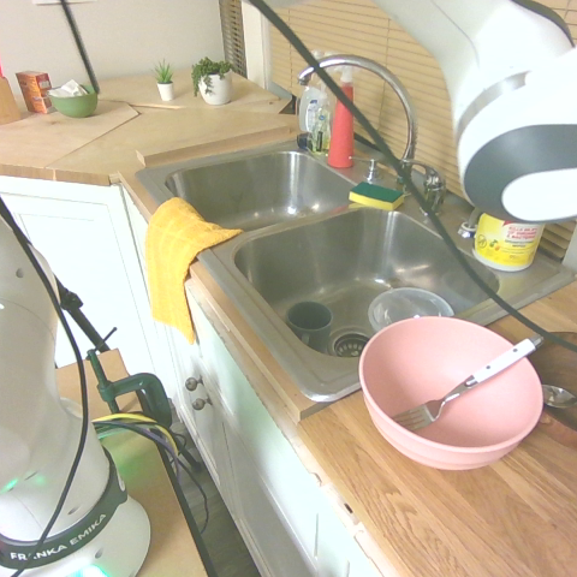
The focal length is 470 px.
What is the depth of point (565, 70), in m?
0.28
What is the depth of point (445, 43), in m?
0.36
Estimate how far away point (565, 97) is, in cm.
27.7
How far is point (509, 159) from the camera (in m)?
0.29
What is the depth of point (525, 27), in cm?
33.7
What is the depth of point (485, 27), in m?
0.35
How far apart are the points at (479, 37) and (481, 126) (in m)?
0.09
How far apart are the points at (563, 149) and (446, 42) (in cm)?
13.9
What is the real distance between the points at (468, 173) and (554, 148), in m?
0.06
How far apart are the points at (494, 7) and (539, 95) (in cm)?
10.1
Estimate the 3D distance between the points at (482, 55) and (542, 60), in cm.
4.6
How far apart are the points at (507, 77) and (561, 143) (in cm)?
6.6
